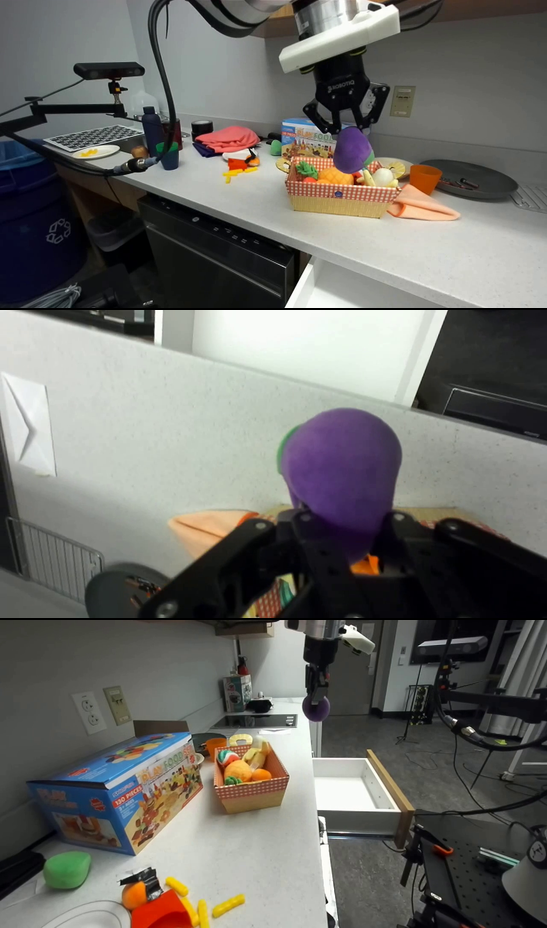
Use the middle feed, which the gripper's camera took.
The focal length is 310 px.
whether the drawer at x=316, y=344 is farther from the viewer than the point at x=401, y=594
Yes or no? Yes
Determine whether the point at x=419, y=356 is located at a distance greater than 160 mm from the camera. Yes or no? Yes
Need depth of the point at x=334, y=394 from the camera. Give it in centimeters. ~36.9 cm
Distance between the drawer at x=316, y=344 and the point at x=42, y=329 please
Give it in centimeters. ~40.9 cm
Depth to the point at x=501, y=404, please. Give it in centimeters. ~37.9 cm
